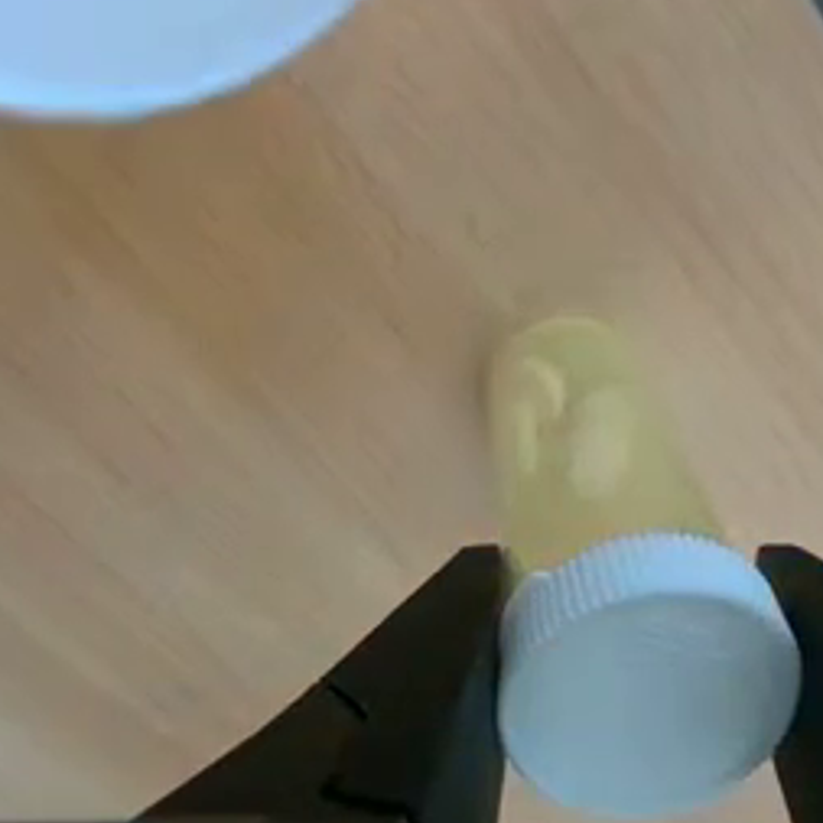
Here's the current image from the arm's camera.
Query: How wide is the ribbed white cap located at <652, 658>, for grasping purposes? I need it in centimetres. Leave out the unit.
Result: 2.5
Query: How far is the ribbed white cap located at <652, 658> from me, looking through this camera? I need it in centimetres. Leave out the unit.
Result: 8.7
